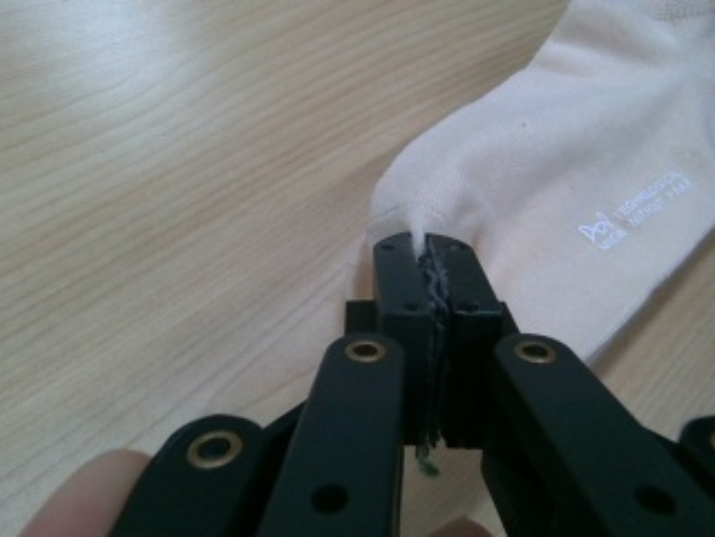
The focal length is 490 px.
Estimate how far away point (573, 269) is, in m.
0.144
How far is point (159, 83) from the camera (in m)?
0.188
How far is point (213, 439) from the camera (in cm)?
6.2
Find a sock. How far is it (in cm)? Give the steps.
Position in the image: (582, 173)
Edge pixels: (527, 67), (697, 242)
Apparent size = √((697 - 527)² + (242 - 67)²) = 244 px
Physical size ≈ 8.5 cm
Distance from the camera = focal length · physical size / apparent size = 490 · 8.5 / 244 = 17.1 cm
